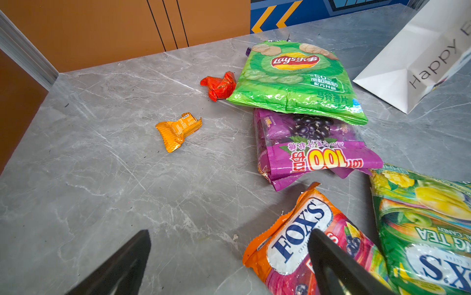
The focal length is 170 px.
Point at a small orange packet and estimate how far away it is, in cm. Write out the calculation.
Location: (174, 131)
Edges: (163, 138), (201, 120)
Size in the image = √((201 - 163)² + (138 - 120)²) = 42 px
Physical size ≈ 7.6 cm
Depth = focal length · physical size / size in the image = 170 · 7.6 / 42 = 30.8 cm
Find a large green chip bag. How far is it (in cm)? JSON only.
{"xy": [293, 78], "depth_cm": 23.5}
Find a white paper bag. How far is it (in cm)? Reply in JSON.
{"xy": [404, 72], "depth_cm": 29.2}
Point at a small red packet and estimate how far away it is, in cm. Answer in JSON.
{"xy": [221, 87], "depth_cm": 34.0}
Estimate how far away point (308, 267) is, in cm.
17.1
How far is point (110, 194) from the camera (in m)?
0.267
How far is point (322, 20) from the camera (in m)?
0.530
